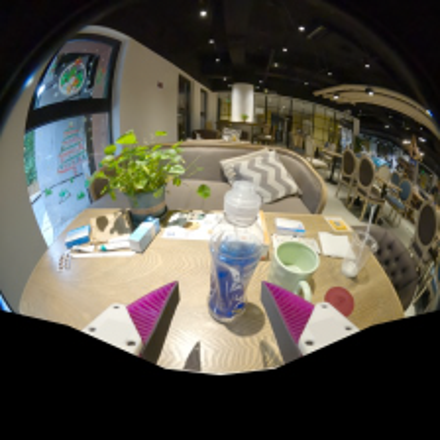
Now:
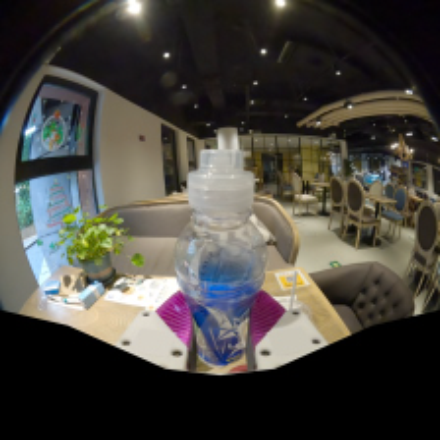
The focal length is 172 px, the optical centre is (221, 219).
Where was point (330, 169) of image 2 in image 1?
[339, 142]
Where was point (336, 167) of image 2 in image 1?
[345, 142]
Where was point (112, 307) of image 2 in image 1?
[179, 245]
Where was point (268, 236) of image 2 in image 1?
[294, 189]
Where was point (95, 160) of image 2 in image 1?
[113, 103]
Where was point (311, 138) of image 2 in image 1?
[325, 108]
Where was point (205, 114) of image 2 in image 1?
[222, 69]
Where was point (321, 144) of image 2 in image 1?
[334, 116]
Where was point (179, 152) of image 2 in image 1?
[192, 101]
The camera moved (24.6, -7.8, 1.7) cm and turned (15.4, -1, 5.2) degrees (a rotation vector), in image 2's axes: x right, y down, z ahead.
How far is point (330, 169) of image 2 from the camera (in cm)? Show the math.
Same point in image 1: (339, 142)
Lens distortion: too large to triangulate
Depth by eye ≈ 549.5 cm
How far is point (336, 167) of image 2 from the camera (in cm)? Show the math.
Same point in image 1: (345, 142)
Lens distortion: too large to triangulate
Depth by eye ≈ 534.3 cm
